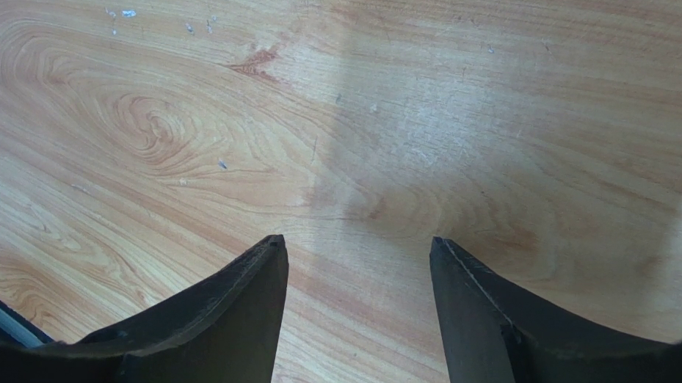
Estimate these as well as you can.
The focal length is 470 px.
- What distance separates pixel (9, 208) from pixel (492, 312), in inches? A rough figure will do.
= 13
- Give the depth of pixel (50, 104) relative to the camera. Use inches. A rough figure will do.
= 10
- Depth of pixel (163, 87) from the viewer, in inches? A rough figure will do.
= 8
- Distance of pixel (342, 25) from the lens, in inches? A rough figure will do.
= 6
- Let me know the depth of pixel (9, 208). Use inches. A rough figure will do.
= 12
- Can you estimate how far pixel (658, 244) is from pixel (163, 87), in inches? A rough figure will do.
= 7
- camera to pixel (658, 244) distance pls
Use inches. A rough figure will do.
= 5
